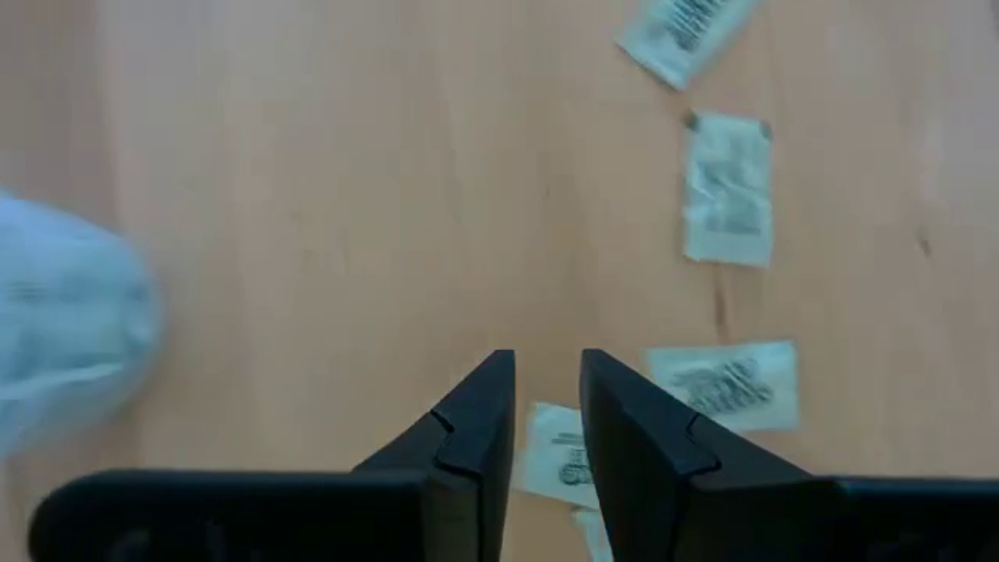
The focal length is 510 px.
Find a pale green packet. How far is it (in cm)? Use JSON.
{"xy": [726, 211], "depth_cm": 19.9}
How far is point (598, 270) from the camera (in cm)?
19.9
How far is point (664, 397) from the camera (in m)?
0.079
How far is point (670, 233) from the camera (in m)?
0.199
